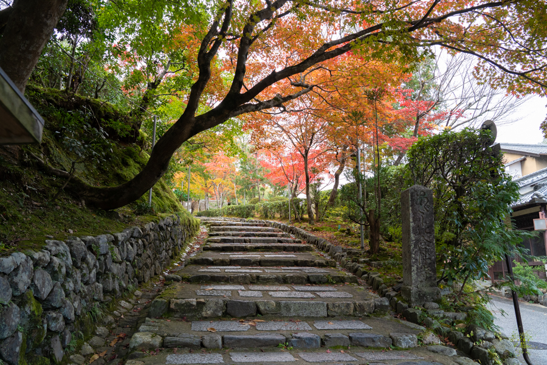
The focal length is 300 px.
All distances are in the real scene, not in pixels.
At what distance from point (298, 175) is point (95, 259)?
12.1 metres

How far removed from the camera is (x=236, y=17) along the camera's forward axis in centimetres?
528

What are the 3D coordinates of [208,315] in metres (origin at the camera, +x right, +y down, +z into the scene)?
(-0.97, 1.97, 4.45)

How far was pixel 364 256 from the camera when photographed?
7.34 m

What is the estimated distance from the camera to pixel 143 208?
20.9 ft

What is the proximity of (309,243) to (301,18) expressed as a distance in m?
6.73

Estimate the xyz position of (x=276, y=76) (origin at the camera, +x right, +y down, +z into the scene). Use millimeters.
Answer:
(61, -1925, 5441)

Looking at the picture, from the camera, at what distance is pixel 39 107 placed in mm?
5246

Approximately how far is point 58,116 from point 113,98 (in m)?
3.06

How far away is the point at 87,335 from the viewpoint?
3.28 meters

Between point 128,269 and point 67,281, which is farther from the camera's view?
point 128,269

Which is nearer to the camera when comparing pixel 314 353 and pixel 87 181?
pixel 314 353

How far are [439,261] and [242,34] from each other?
17.9 ft

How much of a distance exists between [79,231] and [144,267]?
1.90m

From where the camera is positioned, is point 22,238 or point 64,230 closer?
point 22,238

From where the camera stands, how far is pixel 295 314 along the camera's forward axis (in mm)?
4723

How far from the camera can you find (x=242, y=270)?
258 inches

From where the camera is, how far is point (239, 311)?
457 centimetres

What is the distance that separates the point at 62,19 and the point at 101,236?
4897 mm

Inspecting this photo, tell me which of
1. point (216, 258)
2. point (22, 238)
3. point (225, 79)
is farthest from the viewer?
point (225, 79)

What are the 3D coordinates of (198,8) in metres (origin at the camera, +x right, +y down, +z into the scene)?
(-1.58, -3.66, 6.30)

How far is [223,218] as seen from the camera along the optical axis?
19734mm

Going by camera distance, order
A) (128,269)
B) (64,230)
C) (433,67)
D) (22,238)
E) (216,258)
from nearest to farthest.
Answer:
(22,238)
(64,230)
(128,269)
(216,258)
(433,67)
